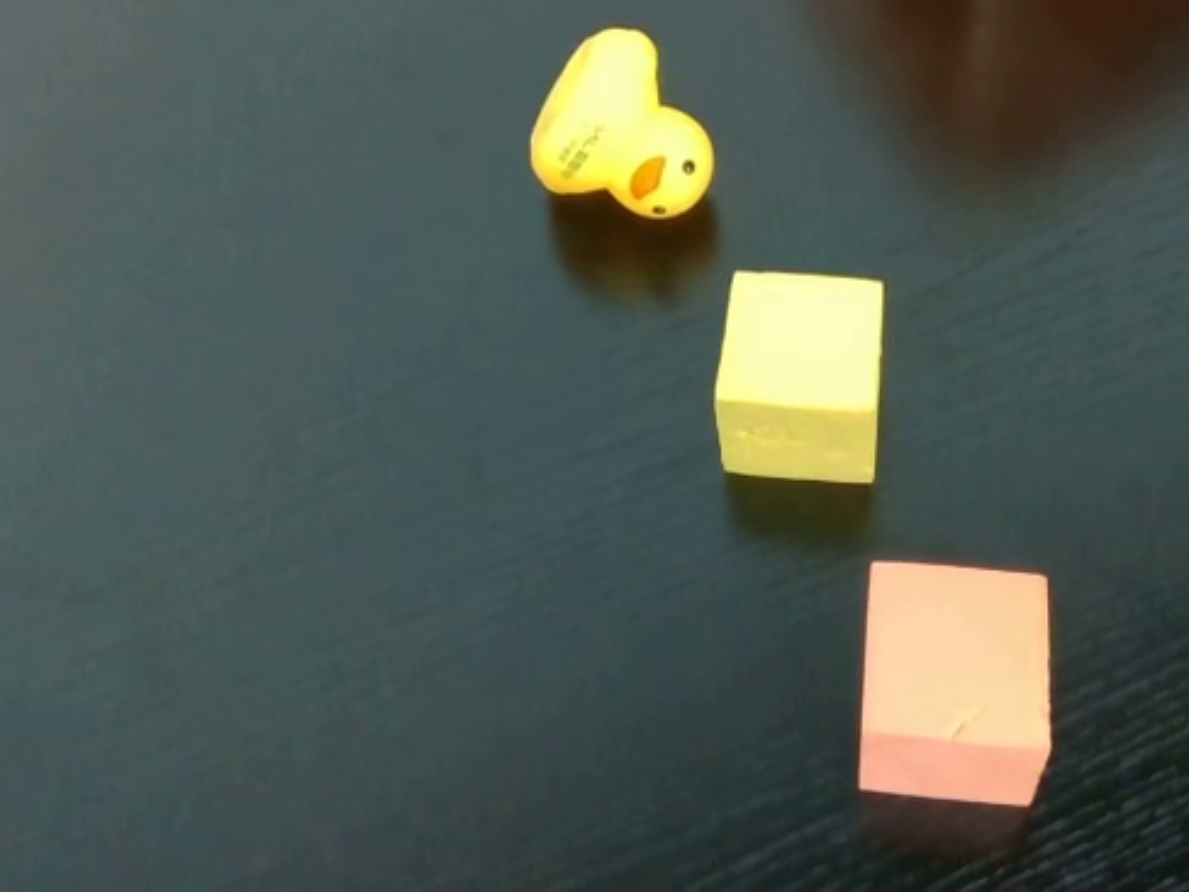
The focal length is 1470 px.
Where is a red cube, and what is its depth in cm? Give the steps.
Location: (956, 681)
Opposite edges: (951, 799), (965, 565)
Apparent size = sqrt((965 - 951)^2 + (799 - 565)^2) = 234 px
Real size: about 5.0 cm
Distance = focal length * real size / apparent size = 1470 * 5.0 / 234 = 31.4 cm
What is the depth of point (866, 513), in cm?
36.3
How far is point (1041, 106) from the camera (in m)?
0.440
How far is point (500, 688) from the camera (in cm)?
34.1
